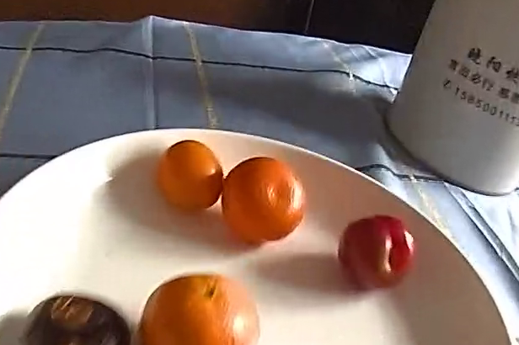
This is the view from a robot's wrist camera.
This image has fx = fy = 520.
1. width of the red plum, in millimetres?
41 millimeters.
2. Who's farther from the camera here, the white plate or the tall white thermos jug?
The tall white thermos jug.
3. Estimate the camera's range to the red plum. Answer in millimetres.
253 millimeters.
